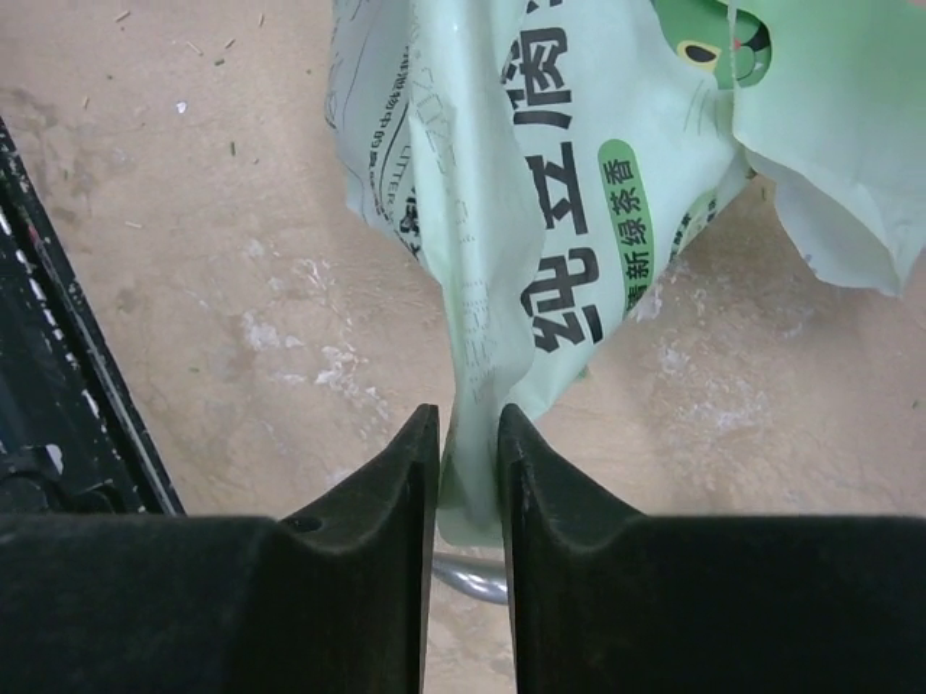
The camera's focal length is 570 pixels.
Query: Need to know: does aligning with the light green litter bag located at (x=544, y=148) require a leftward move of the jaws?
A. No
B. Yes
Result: A
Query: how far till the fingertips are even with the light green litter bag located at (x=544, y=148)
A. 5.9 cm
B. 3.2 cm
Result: A
